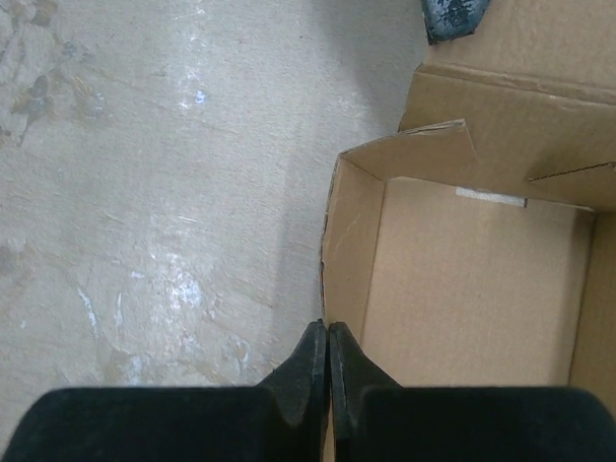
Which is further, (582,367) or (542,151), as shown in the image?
(582,367)

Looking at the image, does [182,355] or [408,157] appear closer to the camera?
[408,157]

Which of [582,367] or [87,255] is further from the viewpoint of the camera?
[87,255]

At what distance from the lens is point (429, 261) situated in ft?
0.581

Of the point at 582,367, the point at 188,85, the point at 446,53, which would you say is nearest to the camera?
the point at 446,53

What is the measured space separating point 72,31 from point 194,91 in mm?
57

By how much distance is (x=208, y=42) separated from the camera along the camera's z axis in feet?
0.616

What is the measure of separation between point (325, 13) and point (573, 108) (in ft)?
0.361

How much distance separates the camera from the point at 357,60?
0.184 meters

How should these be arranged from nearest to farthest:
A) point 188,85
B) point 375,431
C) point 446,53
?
point 375,431 < point 446,53 < point 188,85

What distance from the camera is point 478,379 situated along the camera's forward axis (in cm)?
17.5

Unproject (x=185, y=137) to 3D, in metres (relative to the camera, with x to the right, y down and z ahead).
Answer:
(-0.051, -0.039, 0.187)

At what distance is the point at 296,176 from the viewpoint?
0.185 m

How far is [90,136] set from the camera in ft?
0.622

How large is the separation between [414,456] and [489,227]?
0.161 m

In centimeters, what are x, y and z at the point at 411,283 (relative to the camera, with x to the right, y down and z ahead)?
(4.2, 2.2, 17.8)

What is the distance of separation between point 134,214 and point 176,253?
0.024m

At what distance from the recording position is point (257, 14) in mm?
187

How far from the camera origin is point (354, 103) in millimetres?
184

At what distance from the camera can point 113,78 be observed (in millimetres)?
190

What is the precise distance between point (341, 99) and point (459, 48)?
7.1cm

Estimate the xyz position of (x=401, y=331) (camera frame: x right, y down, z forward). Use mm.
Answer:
(38, 41, 178)

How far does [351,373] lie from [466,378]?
0.104m
